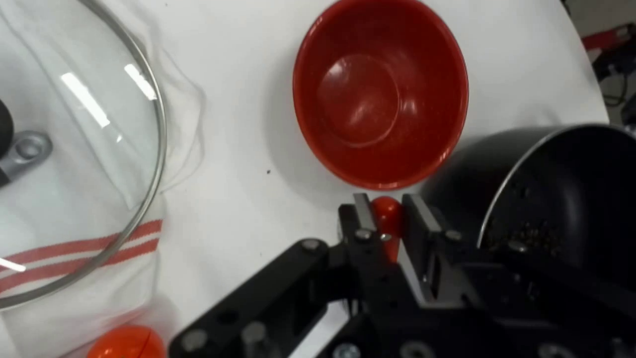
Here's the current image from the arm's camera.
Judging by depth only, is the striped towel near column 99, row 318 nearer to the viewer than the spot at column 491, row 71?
Yes
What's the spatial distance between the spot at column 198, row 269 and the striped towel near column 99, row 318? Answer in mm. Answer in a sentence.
The actual distance between the spot at column 198, row 269 and the striped towel near column 99, row 318 is close to 86mm.
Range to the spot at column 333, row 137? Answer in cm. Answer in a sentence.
The spot at column 333, row 137 is at a depth of 34.7cm.
